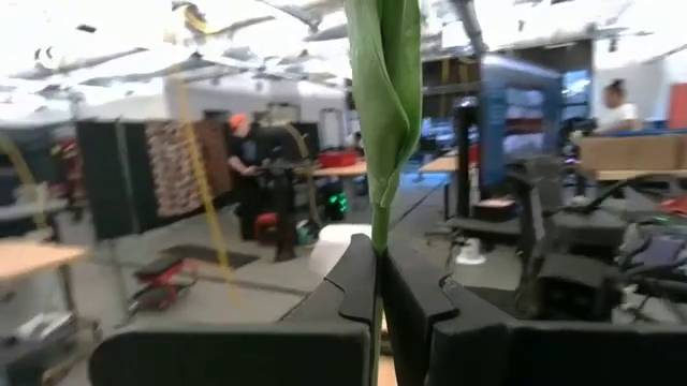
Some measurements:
Can you tell if the green flower stem at [383, 97] is closer to the camera than the point at [334, 184]?
Yes
What distance separates the point at [546, 85] from the camera?
138 cm
Can you tell how far the point at [246, 246] is from the camera?
450 cm
Looking at this photo, what's the depth of the point at [198, 60]?
473 cm
How much distance separates the camera from the point at [515, 16]?
407 cm
How long would a straight line from the green flower stem at [383, 97] to the point at [589, 39] be?
591 cm
